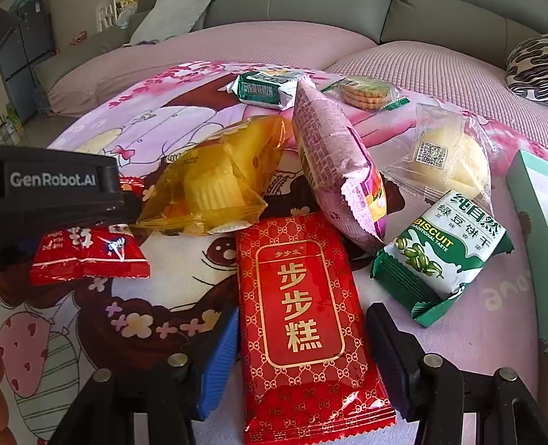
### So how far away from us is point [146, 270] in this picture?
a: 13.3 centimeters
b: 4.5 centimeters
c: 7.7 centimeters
a

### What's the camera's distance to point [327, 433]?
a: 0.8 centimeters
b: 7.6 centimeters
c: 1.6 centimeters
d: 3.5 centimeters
b

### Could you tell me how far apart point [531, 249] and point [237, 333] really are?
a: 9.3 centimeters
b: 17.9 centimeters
b

